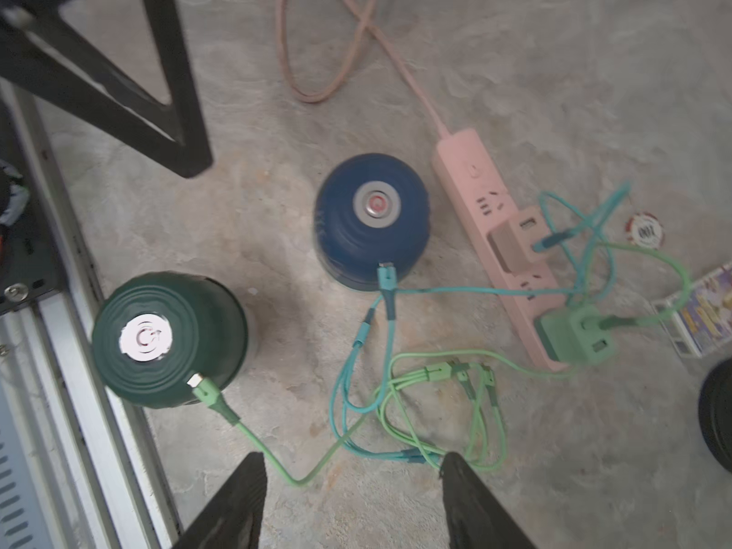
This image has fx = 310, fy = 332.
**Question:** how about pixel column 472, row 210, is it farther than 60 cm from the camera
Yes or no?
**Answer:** No

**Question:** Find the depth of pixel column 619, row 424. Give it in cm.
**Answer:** Around 31.1 cm

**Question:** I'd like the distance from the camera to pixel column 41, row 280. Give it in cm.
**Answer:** Around 27.0 cm

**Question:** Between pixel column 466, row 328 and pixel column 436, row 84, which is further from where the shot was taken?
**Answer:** Pixel column 436, row 84

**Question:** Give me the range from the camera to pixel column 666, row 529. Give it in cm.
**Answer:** Around 29.6 cm

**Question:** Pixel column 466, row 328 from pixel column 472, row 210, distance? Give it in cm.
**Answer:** Around 10.9 cm

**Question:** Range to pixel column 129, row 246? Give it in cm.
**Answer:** Around 29.7 cm

